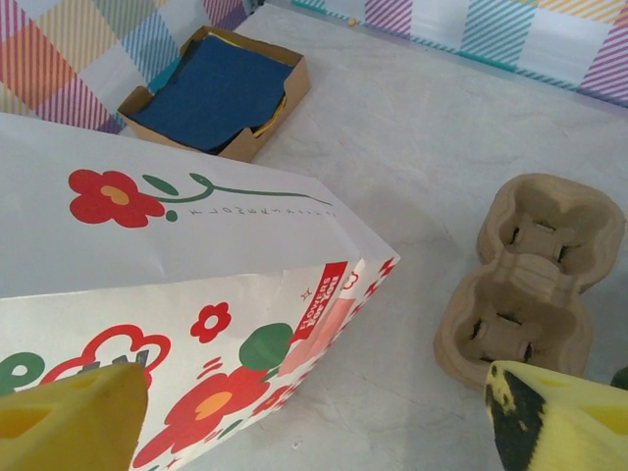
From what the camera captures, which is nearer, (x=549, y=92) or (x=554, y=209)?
(x=554, y=209)

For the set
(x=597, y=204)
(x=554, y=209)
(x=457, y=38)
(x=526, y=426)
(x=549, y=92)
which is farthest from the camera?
(x=457, y=38)

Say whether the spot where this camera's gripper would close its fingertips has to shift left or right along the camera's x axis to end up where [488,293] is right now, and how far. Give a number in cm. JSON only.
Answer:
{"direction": "right", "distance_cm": 16.0}

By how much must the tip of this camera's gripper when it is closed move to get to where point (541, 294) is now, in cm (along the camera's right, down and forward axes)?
(19.4, 1.4, 23.0)

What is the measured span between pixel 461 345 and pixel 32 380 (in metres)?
0.313

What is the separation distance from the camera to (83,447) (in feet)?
0.232

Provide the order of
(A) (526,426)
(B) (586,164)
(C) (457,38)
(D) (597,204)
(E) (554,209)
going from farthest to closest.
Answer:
(C) (457,38) → (B) (586,164) → (E) (554,209) → (D) (597,204) → (A) (526,426)

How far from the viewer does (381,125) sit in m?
0.541

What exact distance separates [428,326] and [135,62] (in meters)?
0.636

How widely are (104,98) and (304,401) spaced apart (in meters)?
0.590

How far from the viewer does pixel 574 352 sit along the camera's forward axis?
296 mm

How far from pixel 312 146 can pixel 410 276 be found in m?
0.232

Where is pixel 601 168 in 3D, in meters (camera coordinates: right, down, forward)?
(0.347, -0.081, 0.452)

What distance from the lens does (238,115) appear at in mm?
536

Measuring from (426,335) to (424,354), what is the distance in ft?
0.067

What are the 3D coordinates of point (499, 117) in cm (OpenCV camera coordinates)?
(25.4, -16.0, 51.1)

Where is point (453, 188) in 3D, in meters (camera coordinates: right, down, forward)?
(0.178, -0.059, 0.473)

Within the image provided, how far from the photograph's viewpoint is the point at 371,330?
0.412 metres

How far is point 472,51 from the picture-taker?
0.583 metres

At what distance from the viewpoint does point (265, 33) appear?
0.685m

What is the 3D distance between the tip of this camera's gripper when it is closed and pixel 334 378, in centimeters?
32.3

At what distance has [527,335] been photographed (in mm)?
344

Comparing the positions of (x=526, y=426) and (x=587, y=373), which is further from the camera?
(x=587, y=373)

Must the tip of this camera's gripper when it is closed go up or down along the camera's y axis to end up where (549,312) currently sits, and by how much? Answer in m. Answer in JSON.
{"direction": "down", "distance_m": 0.029}

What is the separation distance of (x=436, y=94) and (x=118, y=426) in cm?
57.3

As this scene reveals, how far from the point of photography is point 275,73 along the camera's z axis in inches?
22.10

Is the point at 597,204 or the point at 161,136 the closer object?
the point at 597,204
